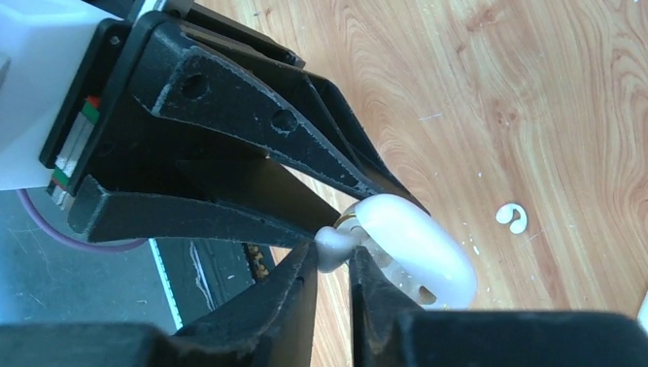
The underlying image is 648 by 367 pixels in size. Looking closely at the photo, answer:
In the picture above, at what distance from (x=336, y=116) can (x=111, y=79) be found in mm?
98

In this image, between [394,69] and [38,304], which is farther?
[38,304]

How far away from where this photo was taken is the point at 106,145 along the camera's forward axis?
4.83 inches

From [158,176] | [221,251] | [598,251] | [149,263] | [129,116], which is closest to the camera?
[129,116]

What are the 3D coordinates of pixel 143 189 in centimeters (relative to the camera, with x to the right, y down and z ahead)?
(-5.5, 0.2, 13.0)

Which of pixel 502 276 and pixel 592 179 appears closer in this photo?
pixel 592 179

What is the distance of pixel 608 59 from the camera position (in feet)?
1.093

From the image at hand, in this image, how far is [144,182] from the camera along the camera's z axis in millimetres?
134

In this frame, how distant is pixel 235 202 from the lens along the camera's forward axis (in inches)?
6.01

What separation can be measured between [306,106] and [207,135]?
0.043 m

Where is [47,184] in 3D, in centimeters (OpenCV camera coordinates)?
(-8.8, 0.1, 13.7)

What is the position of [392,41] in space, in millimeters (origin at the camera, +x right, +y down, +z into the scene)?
(67, -137, 405)

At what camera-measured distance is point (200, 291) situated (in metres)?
0.504

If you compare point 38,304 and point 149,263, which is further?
point 38,304

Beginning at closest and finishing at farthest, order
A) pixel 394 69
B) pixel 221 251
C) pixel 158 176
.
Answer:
pixel 158 176 → pixel 394 69 → pixel 221 251

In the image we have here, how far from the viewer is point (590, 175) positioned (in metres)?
0.341

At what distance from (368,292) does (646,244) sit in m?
0.349

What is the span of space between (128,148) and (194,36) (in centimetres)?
4.1

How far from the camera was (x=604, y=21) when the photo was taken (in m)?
0.333

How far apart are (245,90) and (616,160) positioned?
1.114 ft

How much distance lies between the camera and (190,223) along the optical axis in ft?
0.481

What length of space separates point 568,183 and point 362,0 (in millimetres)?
259

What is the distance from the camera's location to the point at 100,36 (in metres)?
0.114
